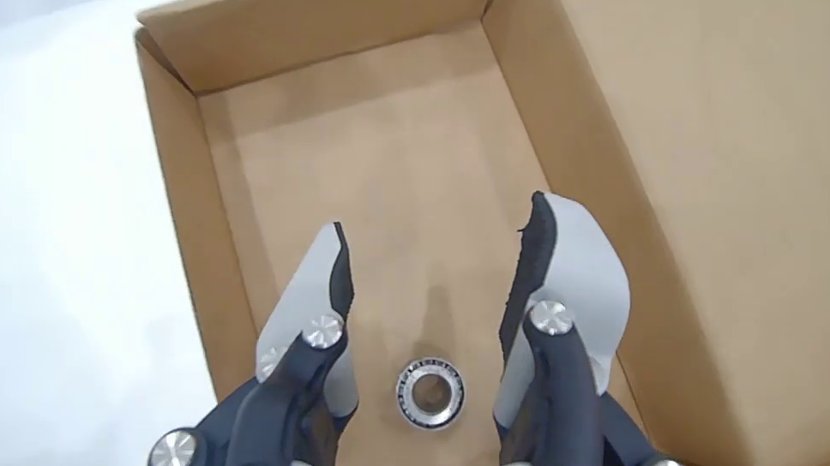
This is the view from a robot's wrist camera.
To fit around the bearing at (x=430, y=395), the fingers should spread 37 mm.
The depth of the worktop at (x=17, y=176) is 244 mm.
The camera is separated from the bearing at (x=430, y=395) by 223 mm.
